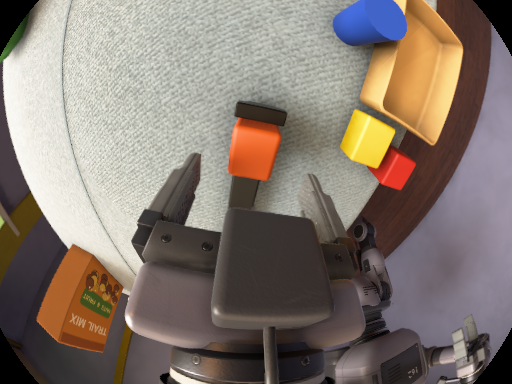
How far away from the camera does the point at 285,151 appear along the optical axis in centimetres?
22.6

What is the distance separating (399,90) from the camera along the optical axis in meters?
0.15

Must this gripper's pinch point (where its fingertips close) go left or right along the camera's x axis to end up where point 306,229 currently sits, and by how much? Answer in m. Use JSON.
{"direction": "right", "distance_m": 0.020}

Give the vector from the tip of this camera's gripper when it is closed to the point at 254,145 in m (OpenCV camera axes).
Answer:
(0.002, -0.026, -0.006)

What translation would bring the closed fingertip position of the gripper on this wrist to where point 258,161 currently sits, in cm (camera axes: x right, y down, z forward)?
(0.5, -1.4, 0.4)

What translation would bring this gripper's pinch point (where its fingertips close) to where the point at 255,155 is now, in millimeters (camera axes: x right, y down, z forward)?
(3, -19, 0)

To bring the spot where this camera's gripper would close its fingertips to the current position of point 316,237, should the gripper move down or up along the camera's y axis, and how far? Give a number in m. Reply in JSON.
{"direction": "down", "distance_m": 0.030}

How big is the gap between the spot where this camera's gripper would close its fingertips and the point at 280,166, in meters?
0.09

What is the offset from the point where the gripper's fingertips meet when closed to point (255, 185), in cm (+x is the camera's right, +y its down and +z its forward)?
(0.2, 0.6, 7.7)

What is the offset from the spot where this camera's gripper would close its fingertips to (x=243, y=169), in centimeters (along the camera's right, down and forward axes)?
(-0.9, -0.7, 0.9)

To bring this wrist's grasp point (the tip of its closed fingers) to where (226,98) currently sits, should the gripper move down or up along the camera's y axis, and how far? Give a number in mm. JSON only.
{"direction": "up", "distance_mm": 96}

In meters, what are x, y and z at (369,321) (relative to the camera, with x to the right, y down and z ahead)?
(0.428, 0.489, 0.430)

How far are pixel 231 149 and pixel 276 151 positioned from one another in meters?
0.04

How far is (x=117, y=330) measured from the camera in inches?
46.55

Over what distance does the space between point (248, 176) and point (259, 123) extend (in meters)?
0.05

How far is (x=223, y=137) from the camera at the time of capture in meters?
0.22

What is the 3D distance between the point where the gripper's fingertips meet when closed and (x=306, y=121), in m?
0.11

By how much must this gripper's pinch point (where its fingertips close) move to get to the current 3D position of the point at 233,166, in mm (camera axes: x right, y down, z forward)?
(-18, -10, 7)

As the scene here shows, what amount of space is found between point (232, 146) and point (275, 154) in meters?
0.04

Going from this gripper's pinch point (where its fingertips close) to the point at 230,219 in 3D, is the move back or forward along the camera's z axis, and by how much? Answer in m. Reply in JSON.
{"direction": "back", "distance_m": 0.106}
